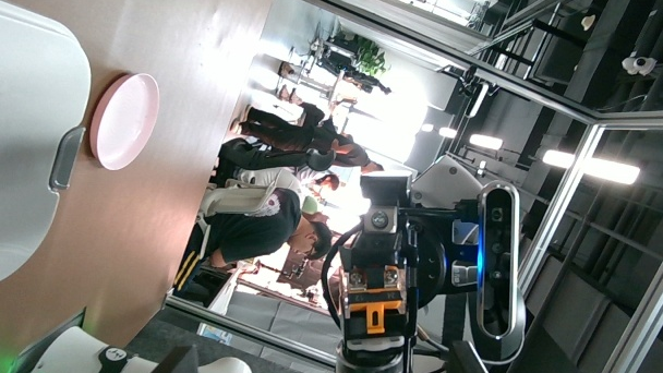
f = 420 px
What is the distance that the fingertips are from the switch seen at (376, 301)? Round it.
Answer: 0.16 m.
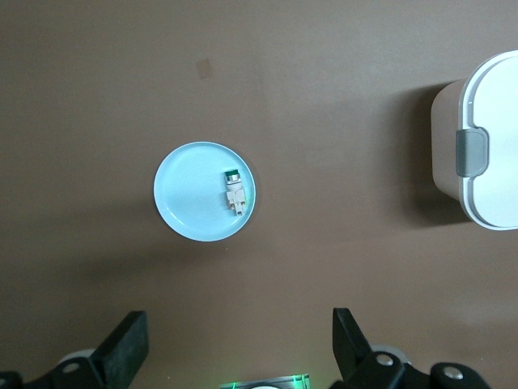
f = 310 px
What is the distance that the fingertips are from the box seen at (489, 155)? Round it.
Answer: 0.42 m.
